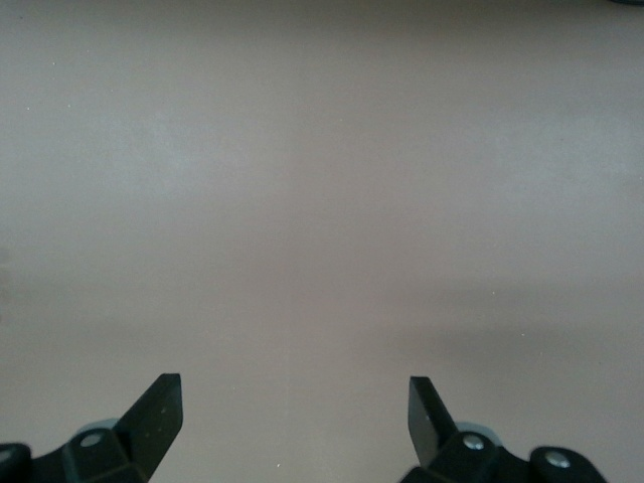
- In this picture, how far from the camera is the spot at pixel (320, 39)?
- 543 mm, roughly.
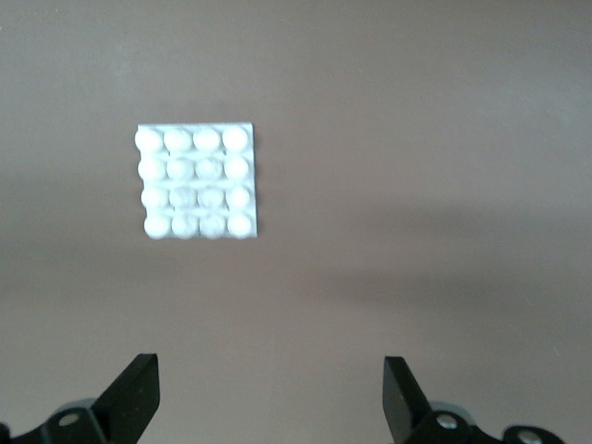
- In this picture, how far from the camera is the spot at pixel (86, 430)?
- 102 mm, roughly.
